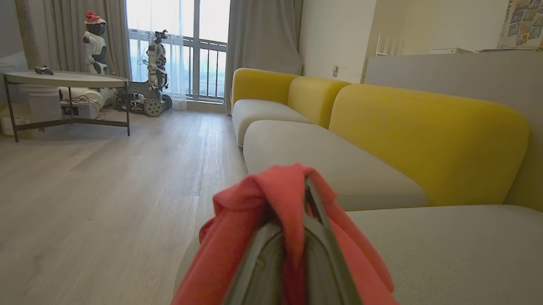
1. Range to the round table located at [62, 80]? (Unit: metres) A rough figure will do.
1.86 metres
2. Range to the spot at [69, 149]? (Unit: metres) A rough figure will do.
1.87 metres
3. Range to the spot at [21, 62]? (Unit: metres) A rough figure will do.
2.41 metres
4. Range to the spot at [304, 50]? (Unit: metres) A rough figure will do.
3.46 metres
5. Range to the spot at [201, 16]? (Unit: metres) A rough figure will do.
3.58 metres
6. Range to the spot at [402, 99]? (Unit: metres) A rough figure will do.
1.14 metres
